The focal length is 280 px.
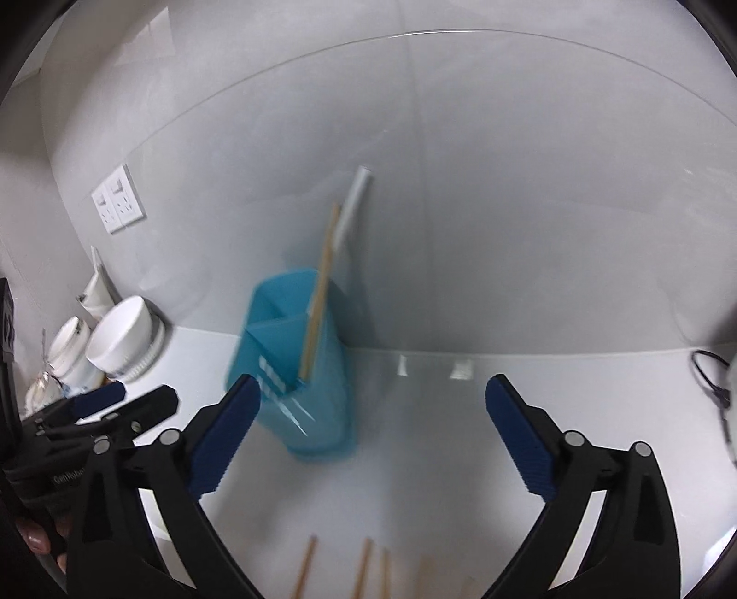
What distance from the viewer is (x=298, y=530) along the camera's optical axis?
0.664 ft

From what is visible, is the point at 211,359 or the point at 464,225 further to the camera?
the point at 211,359

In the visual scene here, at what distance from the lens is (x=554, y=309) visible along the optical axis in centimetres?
25.8

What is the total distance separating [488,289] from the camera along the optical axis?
262mm

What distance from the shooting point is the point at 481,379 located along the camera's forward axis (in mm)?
307

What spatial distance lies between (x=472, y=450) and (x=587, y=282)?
0.206 meters

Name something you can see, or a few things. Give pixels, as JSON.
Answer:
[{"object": "chopsticks", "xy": [364, 572]}, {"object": "holder", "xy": [300, 369]}, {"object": "dark cable", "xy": [710, 383]}]

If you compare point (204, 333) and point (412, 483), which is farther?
point (204, 333)

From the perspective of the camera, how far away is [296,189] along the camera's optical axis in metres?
0.235

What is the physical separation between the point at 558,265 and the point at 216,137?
0.349m

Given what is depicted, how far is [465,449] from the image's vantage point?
24.9 centimetres

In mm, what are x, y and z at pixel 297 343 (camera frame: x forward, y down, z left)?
(263, 40, 75)

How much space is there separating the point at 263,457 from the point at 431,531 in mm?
197

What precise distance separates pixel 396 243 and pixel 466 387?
181 mm

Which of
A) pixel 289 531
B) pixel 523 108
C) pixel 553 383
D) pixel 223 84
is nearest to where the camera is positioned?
pixel 523 108

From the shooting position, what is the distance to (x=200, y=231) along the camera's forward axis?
0.957 feet

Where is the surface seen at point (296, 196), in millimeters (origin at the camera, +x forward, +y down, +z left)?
(241, -95, 72)

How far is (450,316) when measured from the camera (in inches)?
11.70
